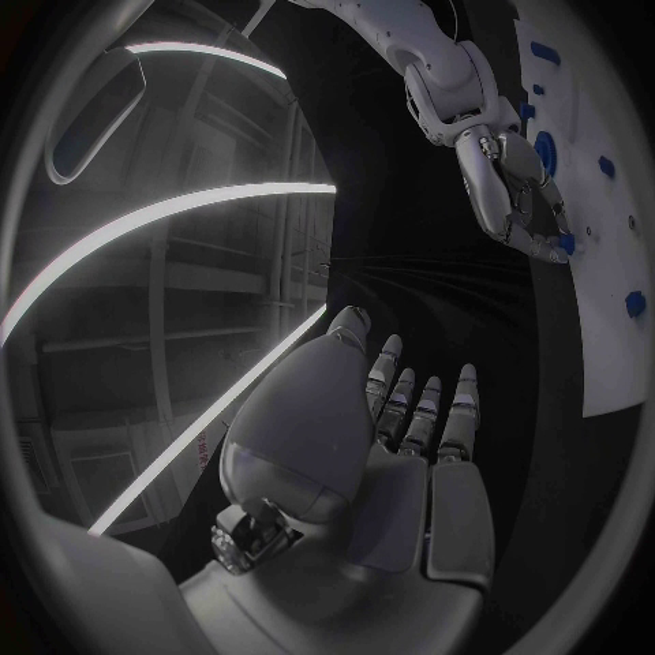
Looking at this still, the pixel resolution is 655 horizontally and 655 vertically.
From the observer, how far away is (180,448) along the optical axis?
117.1cm

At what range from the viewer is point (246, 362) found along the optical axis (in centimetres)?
231.0

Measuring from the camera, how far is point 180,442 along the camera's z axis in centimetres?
117.8

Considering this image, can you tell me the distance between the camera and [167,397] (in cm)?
144.9

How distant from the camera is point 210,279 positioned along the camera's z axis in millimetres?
1805

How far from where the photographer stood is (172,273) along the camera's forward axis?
1.48 meters

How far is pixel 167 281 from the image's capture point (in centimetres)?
145.2

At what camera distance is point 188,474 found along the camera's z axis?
173.0 centimetres

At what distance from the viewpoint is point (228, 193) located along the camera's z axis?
3.934 feet
